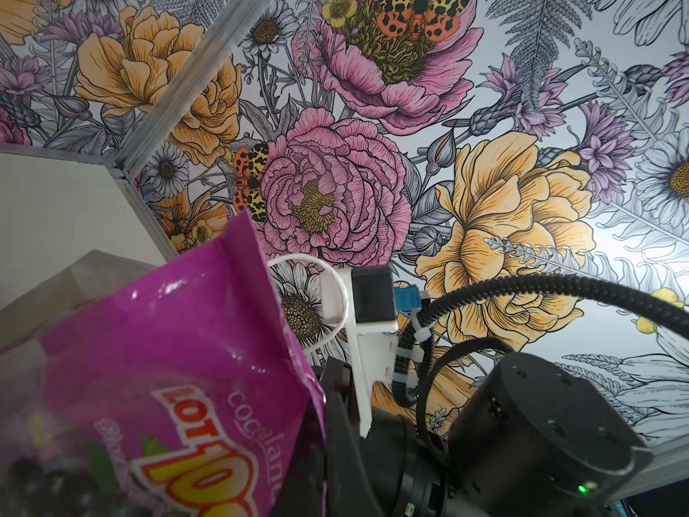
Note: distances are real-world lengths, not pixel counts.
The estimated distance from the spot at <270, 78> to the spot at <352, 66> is 167 mm.
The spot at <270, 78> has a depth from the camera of 563 mm.
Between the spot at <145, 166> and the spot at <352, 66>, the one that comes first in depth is the spot at <352, 66>.
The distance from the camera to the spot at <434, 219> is 540 mm.
